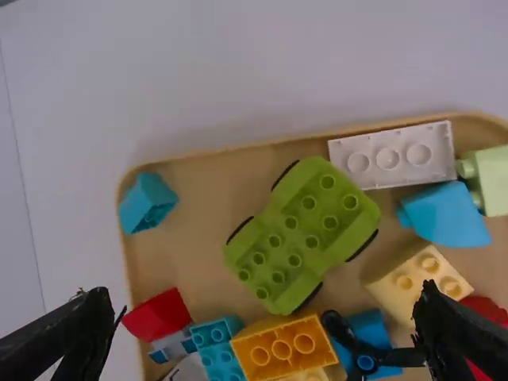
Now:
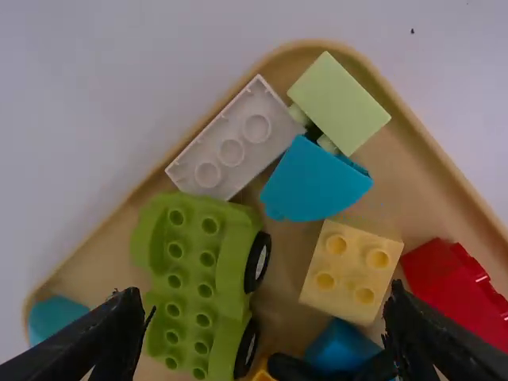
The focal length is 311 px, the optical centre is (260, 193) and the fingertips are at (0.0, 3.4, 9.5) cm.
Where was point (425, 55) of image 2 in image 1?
out of view
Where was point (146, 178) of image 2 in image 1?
[304, 138]
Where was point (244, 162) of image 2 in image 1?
[394, 171]
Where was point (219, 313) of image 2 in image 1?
[305, 262]
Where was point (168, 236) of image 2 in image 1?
[310, 190]
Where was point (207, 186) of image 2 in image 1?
[351, 170]
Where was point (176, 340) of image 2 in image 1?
[260, 262]
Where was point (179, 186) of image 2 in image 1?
[331, 157]
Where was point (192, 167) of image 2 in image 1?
[348, 151]
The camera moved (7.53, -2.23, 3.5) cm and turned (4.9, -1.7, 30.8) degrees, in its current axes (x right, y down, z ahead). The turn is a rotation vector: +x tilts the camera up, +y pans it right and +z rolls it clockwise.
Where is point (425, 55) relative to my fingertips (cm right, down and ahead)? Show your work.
In image 1: out of view, so can't triangulate
Depth ≈ 12.6 cm
Right of the camera ≈ 6.8 cm
Down from the camera ≈ -5.7 cm
Offset = (right, down, depth) − fingertips = (6.8, -5.7, 12.6) − (0.0, 3.4, 9.5) = (6.8, -9.1, 3.1) cm
Would the fingertips close on that exact spot? no
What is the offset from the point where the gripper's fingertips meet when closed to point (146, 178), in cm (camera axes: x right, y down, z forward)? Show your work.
In image 1: (304, 138)
Lens distortion: small
Without the rotation = (304, 138) rotated by (-4.9, 1.7, -30.8) degrees = (285, 147)
Disparity in x = 285 − 146 = 139 px
Pixels from centre = 285 − 260 = 25 px
Depth = (focal length × move right − pixels from centre × move ahead) / disparity = (311 × 7.53 − 25 × 3.5) / 139 = (2341.83 − 87.5) / 139 = 2254.33 / 139 = 16.2 cm
Right of the camera = (x − centre x) × depth / focal length = (146 − 260) × 16.2 / 311 = -5.9 cm
Down from the camera = (y − centre y) × depth / focal length = (178 − 193) × 16.2 / 311 = -0.8 cm
Offset = (right, down, depth) − fingertips = (-5.9, -0.8, 16.2) − (0.0, 3.4, 9.5) = (-5.9, -4.2, 6.7) cm
Would the fingertips close on that exact spot? no
